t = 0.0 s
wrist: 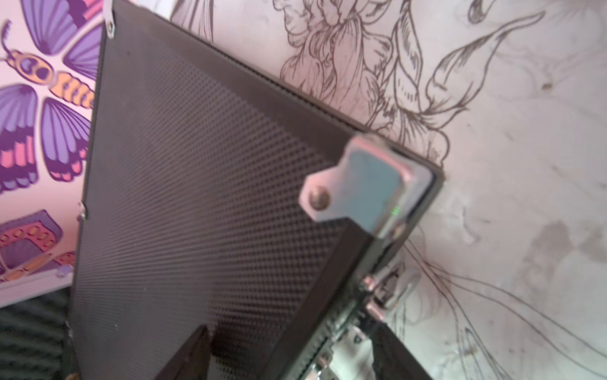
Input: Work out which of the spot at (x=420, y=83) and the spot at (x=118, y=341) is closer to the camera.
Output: spot at (x=420, y=83)
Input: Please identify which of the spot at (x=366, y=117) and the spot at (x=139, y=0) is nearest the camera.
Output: spot at (x=366, y=117)
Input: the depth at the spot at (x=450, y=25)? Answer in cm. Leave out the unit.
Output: 10.2
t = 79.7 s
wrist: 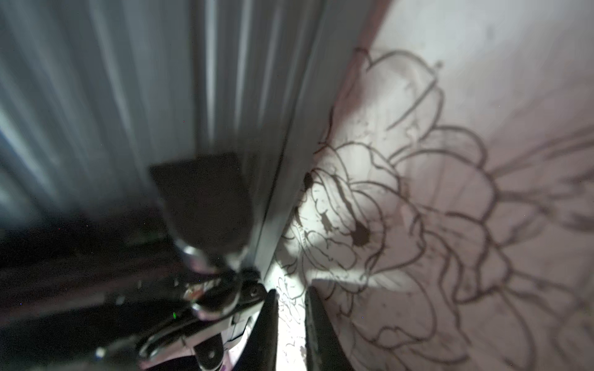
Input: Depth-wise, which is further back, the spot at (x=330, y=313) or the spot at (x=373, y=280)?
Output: spot at (x=330, y=313)
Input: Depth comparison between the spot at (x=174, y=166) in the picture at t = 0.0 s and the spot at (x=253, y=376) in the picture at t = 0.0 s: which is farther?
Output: spot at (x=174, y=166) in the picture at t = 0.0 s
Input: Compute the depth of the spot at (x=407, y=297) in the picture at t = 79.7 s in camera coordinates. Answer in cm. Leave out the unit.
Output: 5.6
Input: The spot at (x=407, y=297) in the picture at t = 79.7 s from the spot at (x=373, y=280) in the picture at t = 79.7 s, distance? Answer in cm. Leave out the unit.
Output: 1.1
